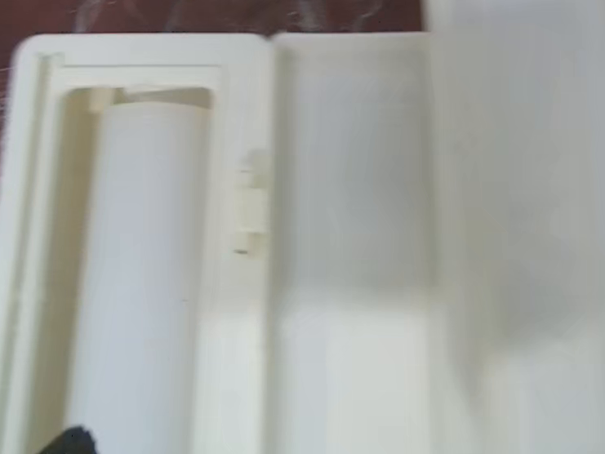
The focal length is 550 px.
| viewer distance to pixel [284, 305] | 7.2 in |
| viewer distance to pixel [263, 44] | 7.6 in |
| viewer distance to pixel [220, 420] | 7.2 in |
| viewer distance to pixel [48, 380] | 7.8 in |
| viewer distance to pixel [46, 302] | 7.8 in |
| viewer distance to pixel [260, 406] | 7.2 in |
